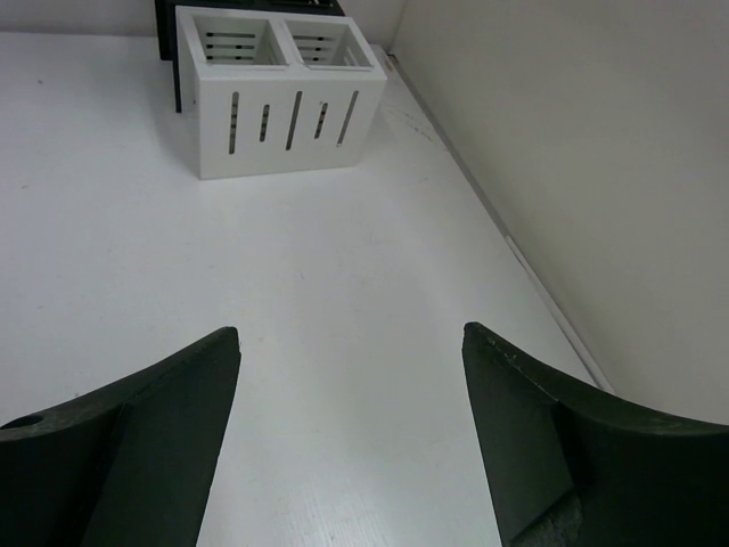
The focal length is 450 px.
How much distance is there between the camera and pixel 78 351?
1.184 feet

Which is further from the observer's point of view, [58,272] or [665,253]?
[665,253]

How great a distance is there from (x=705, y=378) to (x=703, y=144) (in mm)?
218

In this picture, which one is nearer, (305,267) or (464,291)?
(305,267)

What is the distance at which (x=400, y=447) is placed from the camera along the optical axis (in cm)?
39.5

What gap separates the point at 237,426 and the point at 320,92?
1.053 ft

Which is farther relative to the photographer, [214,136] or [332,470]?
[214,136]

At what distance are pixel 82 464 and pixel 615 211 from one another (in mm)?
516

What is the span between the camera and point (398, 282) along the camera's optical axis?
491 mm

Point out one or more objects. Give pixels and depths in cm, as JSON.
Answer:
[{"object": "white bin", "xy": [279, 96], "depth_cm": 43.2}]

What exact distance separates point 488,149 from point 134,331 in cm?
48.9

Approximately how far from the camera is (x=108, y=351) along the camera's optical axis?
36.8cm

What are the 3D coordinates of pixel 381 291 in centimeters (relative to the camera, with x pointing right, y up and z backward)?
(1.5, -1.5, -47.8)

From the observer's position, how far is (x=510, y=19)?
0.543 metres

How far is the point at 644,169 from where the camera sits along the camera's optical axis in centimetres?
43.7

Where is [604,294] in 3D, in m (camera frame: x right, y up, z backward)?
(0.267, -0.020, -0.504)

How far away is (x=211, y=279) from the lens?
429mm

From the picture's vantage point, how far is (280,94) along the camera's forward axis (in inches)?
16.91
